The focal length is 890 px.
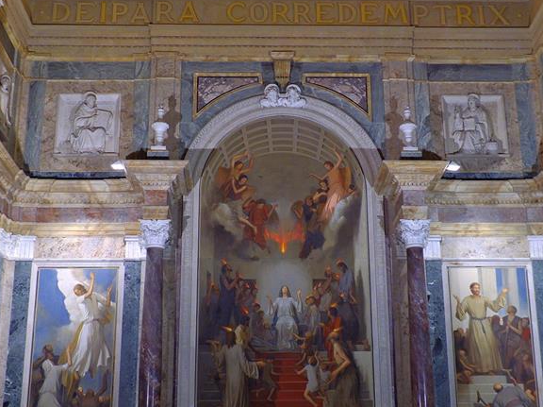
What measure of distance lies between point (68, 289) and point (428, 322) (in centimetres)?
666

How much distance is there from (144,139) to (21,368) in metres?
4.87

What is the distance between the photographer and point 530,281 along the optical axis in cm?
1667

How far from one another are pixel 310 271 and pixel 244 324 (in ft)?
5.60

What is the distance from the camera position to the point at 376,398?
1633 centimetres

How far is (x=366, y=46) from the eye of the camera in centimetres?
1803

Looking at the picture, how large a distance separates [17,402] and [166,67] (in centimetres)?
699

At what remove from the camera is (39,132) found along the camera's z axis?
17.4 meters

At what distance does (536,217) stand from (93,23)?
961 centimetres

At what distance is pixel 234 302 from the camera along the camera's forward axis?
56.2 ft

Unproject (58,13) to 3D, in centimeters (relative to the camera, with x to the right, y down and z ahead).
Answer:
(-433, -386, 1818)

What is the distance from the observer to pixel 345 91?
17943 mm

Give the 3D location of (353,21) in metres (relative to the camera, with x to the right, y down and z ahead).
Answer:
(1.69, -3.72, 18.17)

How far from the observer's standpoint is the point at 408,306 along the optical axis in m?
16.2

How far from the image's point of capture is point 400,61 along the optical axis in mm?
17969

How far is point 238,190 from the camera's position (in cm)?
1806

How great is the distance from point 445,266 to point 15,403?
827cm

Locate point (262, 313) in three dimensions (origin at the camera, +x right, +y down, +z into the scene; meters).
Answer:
(-0.17, 2.12, 17.14)
